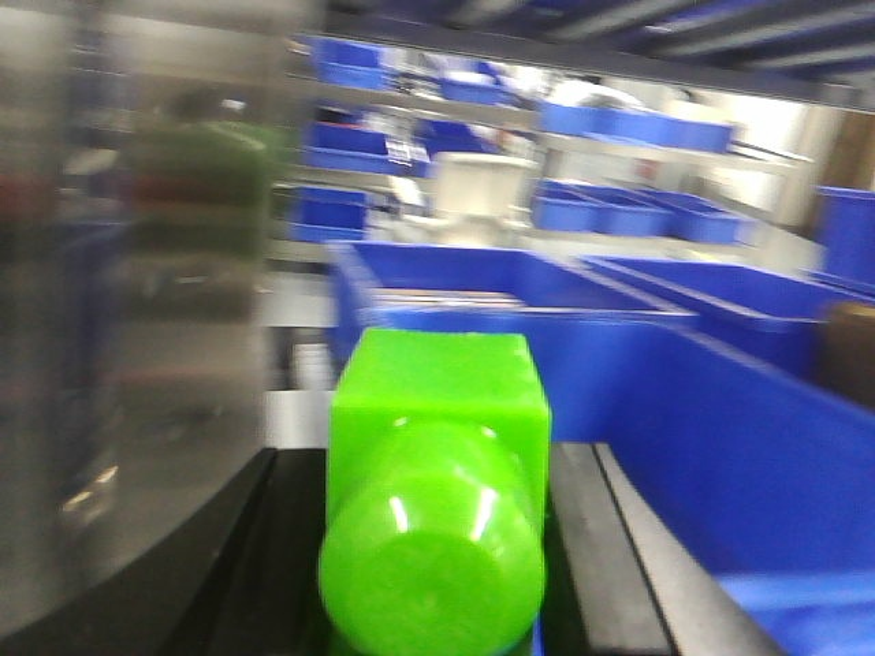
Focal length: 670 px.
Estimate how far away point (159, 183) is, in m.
0.23
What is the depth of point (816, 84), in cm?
125.8
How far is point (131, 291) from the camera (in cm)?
23.8
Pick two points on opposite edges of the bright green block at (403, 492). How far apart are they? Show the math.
Physical span ~ 3.3 cm
Edge pixels: (326, 490), (546, 496)
Span in the image = sqrt((546 - 326)**2 + (496 - 490)**2) = 220 px
